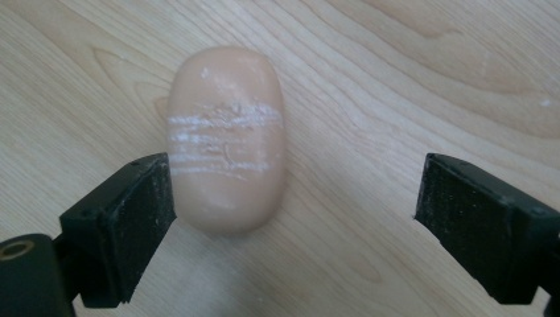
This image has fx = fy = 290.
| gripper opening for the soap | 5.4 cm |
